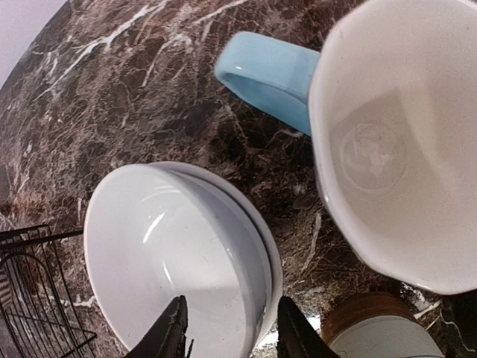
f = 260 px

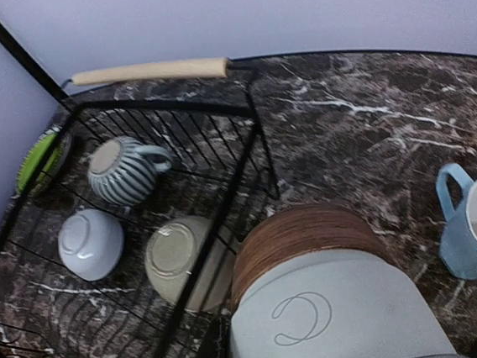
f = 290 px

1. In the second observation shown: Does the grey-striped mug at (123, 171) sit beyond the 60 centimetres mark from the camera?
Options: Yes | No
No
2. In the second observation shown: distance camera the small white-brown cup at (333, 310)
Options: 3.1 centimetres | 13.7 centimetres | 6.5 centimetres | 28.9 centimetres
6.5 centimetres
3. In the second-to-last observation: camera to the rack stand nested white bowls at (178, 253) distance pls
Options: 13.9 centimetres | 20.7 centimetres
13.9 centimetres
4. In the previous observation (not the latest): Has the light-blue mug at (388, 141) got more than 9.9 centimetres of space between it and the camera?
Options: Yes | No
Yes
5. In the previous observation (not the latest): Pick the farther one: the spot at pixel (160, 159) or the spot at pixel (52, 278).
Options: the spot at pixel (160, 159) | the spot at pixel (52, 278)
the spot at pixel (52, 278)
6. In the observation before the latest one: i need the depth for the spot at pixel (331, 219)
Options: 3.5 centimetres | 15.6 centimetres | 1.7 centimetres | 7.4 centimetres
15.6 centimetres
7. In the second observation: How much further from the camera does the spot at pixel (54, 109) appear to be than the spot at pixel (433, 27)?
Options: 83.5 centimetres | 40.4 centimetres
40.4 centimetres
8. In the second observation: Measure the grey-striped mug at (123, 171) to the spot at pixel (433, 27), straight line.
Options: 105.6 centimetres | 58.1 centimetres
58.1 centimetres
